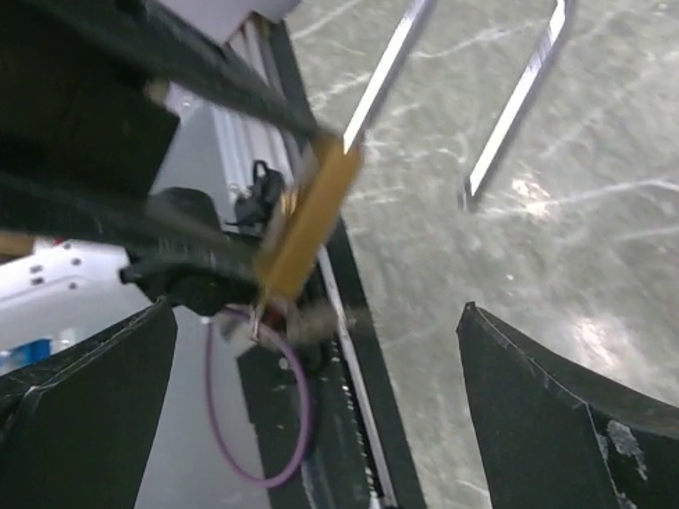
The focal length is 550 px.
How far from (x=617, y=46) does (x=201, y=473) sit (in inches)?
20.32

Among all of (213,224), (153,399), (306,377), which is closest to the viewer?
(153,399)

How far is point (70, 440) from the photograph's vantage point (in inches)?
3.55

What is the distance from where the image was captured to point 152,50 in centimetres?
15.9

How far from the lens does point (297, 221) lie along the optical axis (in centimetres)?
14.6

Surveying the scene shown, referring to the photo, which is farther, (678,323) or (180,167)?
(180,167)

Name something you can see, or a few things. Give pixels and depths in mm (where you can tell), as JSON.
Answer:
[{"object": "shackle", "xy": [558, 22]}, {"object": "blurred key", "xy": [315, 324], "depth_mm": 470}]

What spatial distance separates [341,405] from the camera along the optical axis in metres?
0.440

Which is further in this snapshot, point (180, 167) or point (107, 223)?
point (180, 167)

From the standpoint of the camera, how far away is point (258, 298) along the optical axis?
48.1 centimetres

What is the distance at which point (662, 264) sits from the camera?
29.8cm

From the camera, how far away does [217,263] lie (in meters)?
0.179

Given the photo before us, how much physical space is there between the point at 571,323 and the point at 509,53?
190 millimetres

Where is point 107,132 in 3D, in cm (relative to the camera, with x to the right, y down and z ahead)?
(-8.4, -4.4, 19.7)

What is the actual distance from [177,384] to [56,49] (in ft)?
1.607

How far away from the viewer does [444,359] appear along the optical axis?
38.4 cm

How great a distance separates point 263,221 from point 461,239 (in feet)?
0.701

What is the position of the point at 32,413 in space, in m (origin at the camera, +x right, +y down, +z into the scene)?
(-0.045, 0.023, 0.079)
